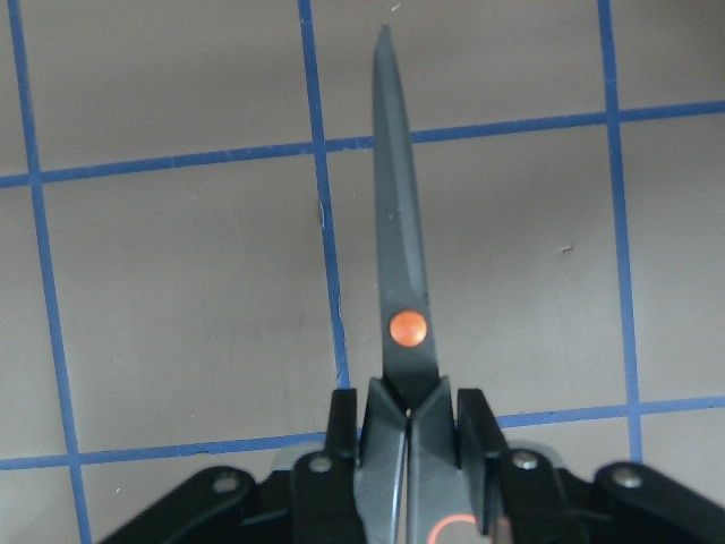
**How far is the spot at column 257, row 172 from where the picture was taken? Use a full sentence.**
In camera coordinates, the spot at column 257, row 172 has a depth of 436 millimeters.

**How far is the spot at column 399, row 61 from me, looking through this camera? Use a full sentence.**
The spot at column 399, row 61 has a depth from the camera of 433 millimeters.

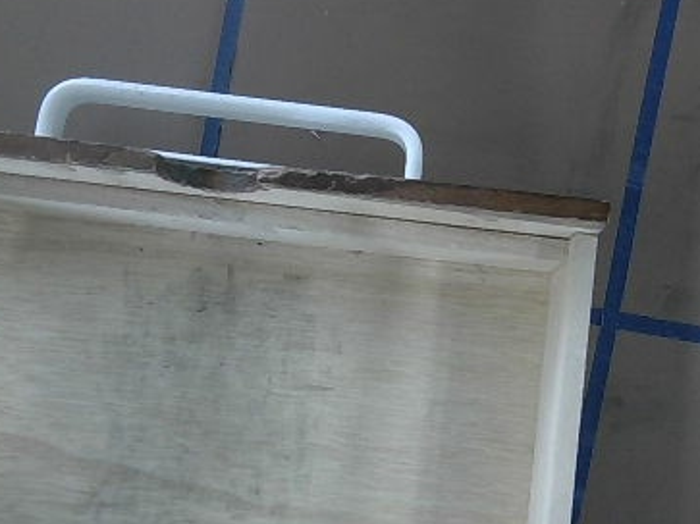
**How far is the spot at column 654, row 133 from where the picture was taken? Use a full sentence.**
In camera coordinates, the spot at column 654, row 133 has a depth of 499 millimeters.

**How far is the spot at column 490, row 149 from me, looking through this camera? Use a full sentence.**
The spot at column 490, row 149 has a depth from the camera of 507 millimeters.

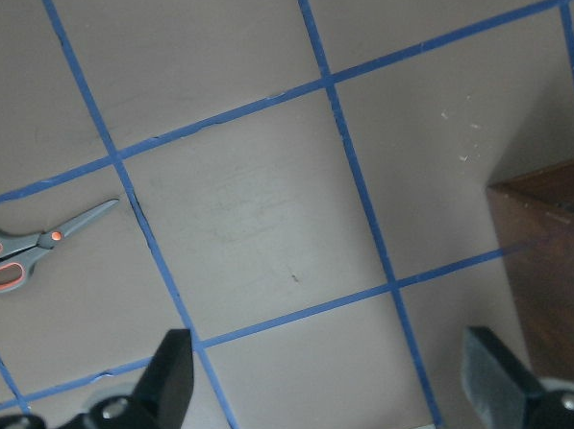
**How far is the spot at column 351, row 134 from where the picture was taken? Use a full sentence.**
In camera coordinates, the spot at column 351, row 134 has a depth of 468 millimeters.

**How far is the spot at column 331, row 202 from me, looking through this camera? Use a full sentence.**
The spot at column 331, row 202 has a depth from the camera of 484 millimeters.

